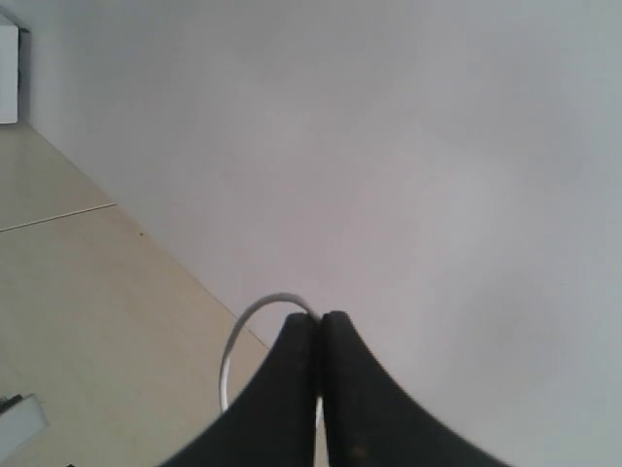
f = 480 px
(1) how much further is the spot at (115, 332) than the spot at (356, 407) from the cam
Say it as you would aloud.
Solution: Seventy-three centimetres.
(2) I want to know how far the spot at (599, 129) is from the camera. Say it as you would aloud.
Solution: Forty-seven centimetres.
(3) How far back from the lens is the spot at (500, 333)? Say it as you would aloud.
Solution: Fifty-eight centimetres.
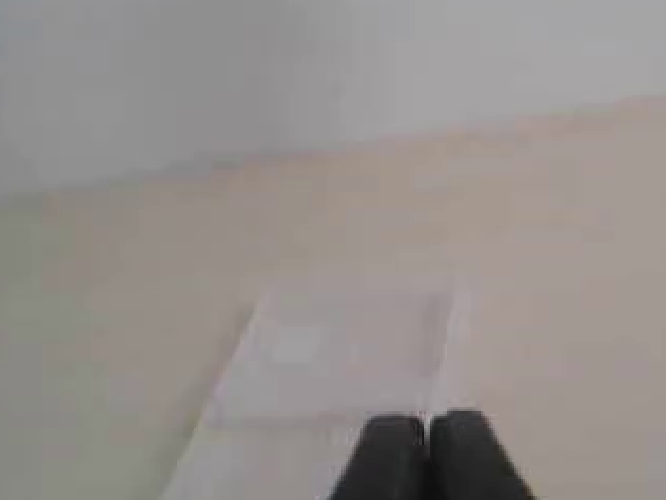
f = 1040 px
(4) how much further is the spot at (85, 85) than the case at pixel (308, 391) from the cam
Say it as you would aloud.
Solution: Twenty-three centimetres.
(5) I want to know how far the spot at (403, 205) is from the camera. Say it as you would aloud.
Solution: Sixty-three centimetres.
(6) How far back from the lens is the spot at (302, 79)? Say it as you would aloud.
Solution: Seventy centimetres.
